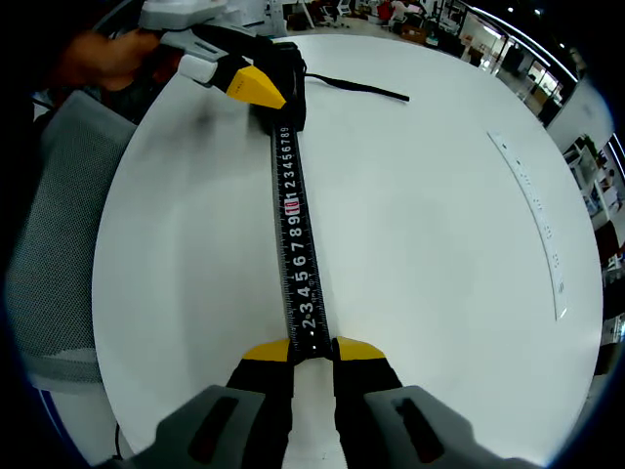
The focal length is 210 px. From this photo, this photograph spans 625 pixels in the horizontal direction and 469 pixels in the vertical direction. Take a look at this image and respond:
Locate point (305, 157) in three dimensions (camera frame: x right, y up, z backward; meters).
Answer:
(-0.009, 0.074, -0.173)

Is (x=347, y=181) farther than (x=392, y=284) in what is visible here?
Yes

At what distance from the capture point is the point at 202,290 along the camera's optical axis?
13.6 centimetres

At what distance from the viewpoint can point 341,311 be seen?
0.431 feet

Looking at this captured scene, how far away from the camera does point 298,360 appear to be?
101mm

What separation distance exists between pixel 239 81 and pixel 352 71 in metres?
0.220

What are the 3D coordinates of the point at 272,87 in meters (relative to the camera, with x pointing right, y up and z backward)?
(-0.033, 0.122, -0.128)

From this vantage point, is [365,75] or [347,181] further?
[365,75]

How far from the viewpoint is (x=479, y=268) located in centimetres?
13.8

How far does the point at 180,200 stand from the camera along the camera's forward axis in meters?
0.162

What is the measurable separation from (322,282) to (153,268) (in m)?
0.148

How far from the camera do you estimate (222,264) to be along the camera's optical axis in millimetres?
143

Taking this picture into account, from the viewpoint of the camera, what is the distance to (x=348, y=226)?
151mm

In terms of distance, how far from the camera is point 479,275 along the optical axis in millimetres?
136

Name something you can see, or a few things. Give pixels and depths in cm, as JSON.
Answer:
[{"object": "blade", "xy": [298, 235], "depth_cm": 13.1}]

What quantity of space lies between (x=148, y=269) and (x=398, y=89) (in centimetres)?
37.5

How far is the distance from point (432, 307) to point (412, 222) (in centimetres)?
6.8

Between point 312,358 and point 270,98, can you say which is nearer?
point 312,358
